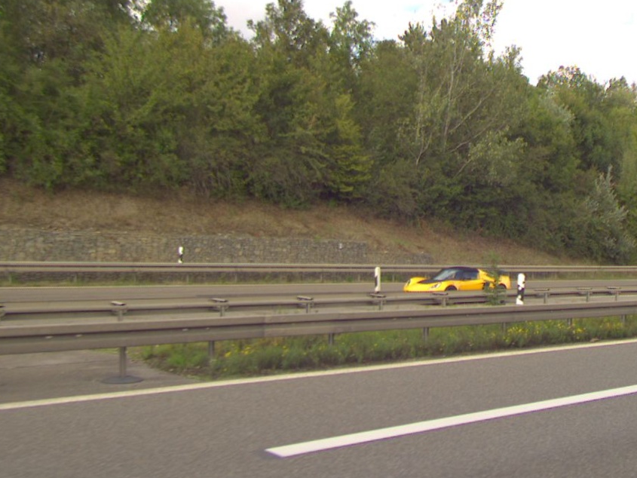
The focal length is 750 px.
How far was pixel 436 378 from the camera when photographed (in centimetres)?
940

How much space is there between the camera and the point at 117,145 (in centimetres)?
3065

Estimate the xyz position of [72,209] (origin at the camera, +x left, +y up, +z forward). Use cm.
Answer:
(880, 102, 2831)

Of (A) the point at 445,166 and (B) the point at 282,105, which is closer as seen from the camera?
(B) the point at 282,105

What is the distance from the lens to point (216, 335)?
399 inches

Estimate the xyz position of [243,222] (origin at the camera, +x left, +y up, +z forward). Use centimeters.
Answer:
(306, 65, 3174)

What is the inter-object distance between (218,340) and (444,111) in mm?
37144

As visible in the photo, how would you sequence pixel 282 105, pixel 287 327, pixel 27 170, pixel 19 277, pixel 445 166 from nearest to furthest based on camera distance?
pixel 287 327, pixel 19 277, pixel 27 170, pixel 282 105, pixel 445 166

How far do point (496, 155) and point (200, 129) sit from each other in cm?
1614

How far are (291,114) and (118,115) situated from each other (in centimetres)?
879

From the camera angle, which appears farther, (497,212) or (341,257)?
(497,212)

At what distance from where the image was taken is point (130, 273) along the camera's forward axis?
27.8m

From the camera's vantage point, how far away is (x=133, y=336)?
9509 millimetres

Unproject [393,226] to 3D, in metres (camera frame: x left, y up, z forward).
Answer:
(-3.80, 0.60, 37.60)

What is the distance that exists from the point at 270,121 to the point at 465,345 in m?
23.7

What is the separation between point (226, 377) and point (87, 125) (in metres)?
22.3

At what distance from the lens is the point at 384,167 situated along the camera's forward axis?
37976mm

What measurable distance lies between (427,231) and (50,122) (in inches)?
749

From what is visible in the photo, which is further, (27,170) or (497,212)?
(497,212)

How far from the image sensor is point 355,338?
11.8 meters

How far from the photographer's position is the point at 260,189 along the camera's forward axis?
33830 millimetres

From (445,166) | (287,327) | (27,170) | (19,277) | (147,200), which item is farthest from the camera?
(445,166)

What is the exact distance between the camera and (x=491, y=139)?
38.9m
